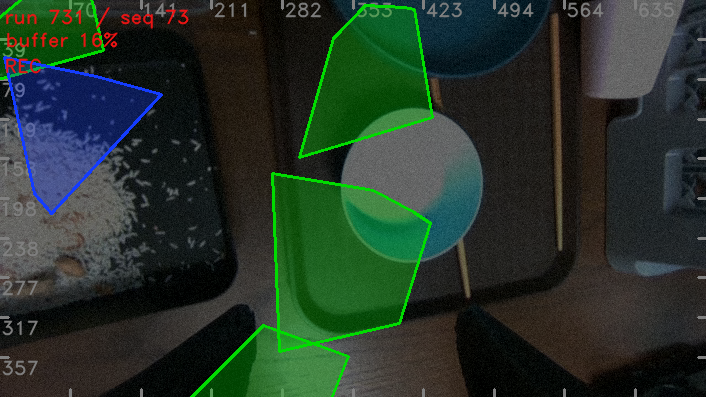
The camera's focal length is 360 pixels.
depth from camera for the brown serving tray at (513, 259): ~0.368 m
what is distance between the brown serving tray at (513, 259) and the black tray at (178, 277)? ~0.315 m
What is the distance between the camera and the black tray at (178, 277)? ~0.282 m
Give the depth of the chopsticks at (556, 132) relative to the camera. ~0.367 m
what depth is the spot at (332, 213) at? ~0.311 m
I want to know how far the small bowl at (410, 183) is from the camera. ~0.325 m
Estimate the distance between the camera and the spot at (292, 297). ~0.307 m
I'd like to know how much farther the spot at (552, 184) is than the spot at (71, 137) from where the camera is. ~0.120 m
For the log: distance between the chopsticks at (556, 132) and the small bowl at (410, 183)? ~0.172 m
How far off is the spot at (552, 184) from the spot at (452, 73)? ~0.182 m
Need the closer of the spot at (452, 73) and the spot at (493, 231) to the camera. the spot at (452, 73)
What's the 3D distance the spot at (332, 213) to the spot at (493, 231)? ~0.166 m
